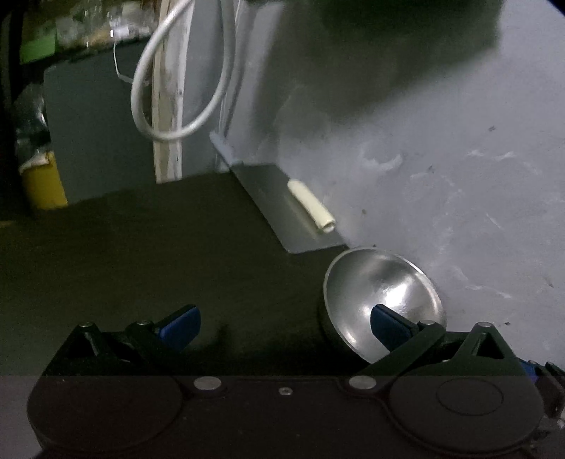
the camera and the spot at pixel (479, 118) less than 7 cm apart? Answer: No.
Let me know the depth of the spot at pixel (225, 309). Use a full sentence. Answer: Measured from the camera, the spot at pixel (225, 309) is 22.3 cm away.
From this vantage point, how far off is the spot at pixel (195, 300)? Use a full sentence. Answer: The spot at pixel (195, 300) appears at a camera distance of 22.2 cm.
